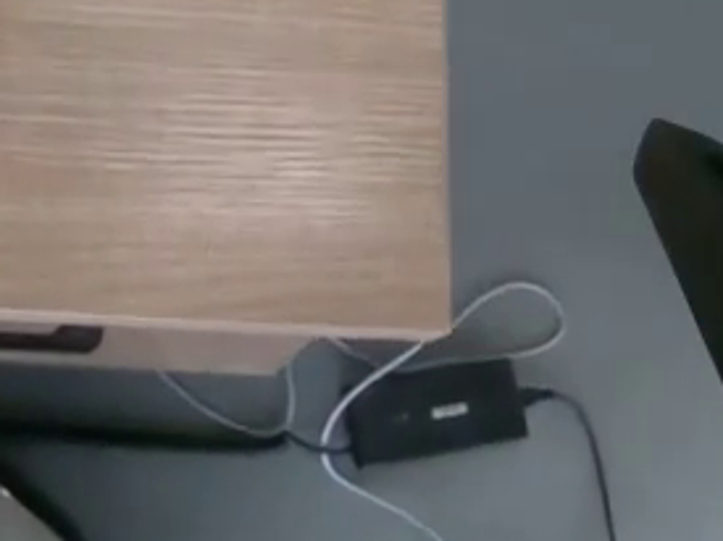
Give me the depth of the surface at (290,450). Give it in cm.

The camera is 93.2 centimeters from the surface at (290,450).

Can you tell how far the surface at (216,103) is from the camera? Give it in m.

Looks like 0.347 meters.

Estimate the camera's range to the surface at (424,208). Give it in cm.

It's about 35.8 centimeters away.

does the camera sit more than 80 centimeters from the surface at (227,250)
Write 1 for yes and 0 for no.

0

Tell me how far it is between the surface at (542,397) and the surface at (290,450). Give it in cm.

About 28.9 centimeters apart.

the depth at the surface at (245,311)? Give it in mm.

I'd say 335 millimeters.

